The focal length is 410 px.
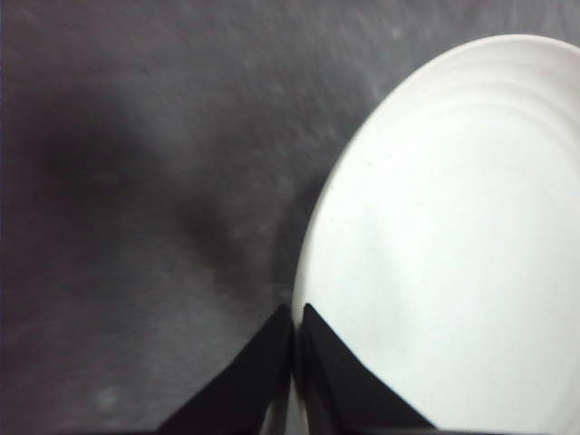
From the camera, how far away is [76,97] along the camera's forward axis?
0.29m

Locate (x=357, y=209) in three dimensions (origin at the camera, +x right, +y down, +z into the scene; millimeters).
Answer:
(24, -3, 161)

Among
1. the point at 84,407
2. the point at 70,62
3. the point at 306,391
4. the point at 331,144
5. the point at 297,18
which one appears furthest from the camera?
the point at 297,18

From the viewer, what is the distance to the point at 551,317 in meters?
0.20

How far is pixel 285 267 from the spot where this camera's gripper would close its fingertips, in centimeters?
18.9

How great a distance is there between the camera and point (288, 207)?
330 mm

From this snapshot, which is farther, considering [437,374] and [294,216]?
[294,216]

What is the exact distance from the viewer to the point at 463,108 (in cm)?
17.5

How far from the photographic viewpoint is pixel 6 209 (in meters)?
0.25

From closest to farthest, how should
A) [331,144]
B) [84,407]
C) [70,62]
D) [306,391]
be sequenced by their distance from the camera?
1. [306,391]
2. [84,407]
3. [70,62]
4. [331,144]

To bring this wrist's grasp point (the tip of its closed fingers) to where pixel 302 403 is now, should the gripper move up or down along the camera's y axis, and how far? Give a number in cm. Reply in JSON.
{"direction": "down", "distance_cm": 1.9}

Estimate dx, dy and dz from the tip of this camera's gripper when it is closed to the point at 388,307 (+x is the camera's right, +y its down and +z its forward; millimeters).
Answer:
(34, 5, 36)

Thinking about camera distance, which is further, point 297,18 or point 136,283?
point 297,18

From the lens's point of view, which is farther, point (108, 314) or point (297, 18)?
point (297, 18)

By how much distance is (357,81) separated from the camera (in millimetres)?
403

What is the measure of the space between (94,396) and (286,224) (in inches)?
6.69

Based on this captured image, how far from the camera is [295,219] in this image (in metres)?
0.33

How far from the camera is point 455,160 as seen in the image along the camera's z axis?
17.9 cm

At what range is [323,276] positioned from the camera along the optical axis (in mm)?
148

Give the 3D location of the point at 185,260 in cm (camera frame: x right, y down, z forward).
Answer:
(-7.7, 2.9, 28.4)

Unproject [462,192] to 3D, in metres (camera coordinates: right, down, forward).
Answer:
(0.073, -0.011, 0.181)

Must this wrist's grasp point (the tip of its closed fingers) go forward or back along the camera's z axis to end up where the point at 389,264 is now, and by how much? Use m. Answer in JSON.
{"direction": "forward", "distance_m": 0.039}

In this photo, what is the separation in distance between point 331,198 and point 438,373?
8.6cm

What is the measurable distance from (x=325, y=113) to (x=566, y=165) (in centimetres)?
21.5

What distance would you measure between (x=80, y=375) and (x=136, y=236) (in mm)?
89

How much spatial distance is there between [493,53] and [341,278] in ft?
0.34

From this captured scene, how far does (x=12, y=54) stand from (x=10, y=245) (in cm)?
13.7
